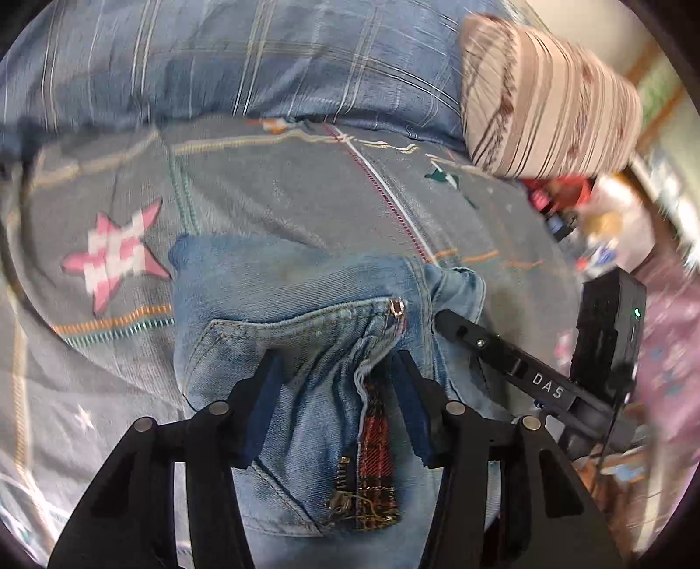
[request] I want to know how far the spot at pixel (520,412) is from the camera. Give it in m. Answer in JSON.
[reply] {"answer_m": 0.195}
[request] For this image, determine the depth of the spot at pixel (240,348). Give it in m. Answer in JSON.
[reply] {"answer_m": 0.110}
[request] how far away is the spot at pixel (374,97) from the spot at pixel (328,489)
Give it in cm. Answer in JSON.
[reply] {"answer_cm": 48.7}
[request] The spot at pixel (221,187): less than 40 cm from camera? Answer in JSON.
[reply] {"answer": true}
